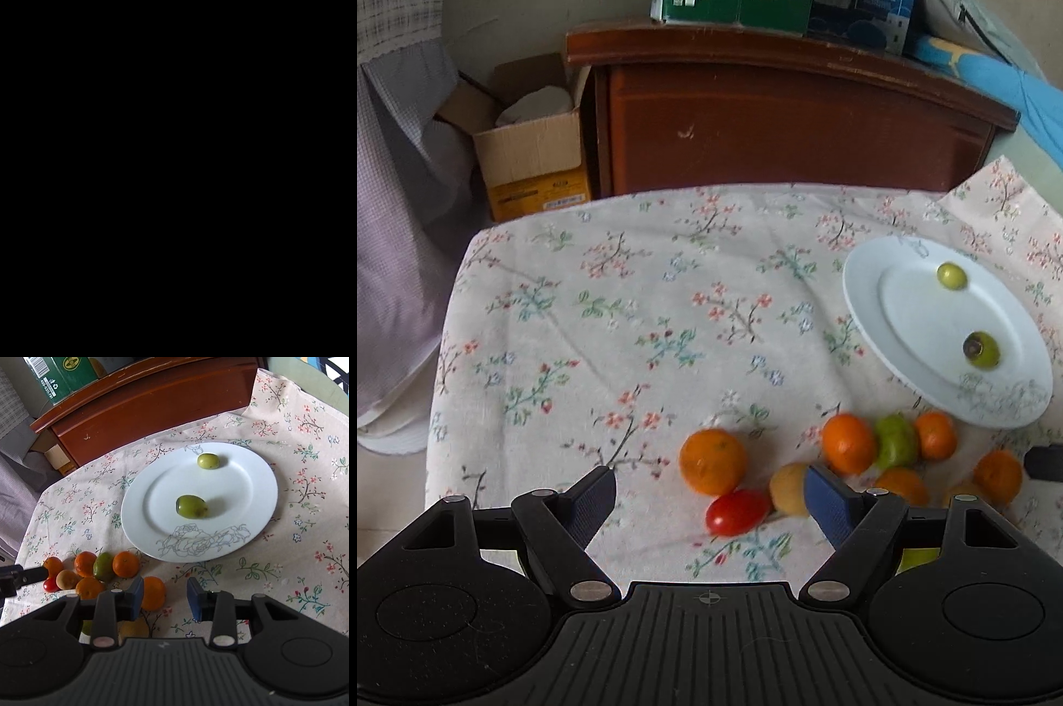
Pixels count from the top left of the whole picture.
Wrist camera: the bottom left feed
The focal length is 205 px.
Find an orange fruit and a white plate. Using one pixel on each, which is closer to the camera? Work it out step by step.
Orange fruit: at (154, 593), depth ~ 17.6 cm
White plate: at (248, 514), depth ~ 20.5 cm
Depths: 17.6 < 20.5
Closer: orange fruit
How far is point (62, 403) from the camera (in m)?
0.28
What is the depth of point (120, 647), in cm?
5.5
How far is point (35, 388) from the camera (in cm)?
52.0
